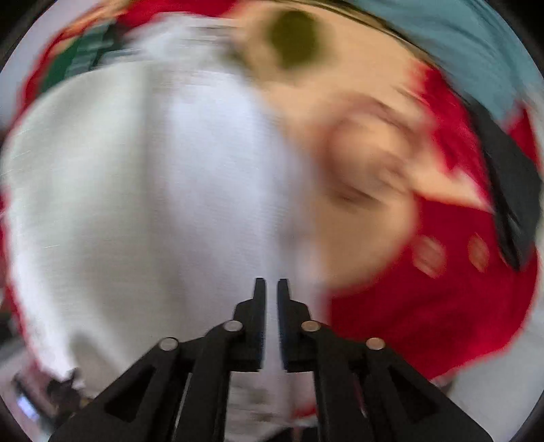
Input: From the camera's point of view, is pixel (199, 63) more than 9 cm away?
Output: Yes.
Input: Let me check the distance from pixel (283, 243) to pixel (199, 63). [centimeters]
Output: 30.1 cm.
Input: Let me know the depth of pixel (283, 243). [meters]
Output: 0.248 m.
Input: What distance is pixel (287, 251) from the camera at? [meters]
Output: 0.249 m.
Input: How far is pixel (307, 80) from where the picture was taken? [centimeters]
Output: 23.3 cm.
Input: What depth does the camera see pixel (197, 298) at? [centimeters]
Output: 24.9 cm.
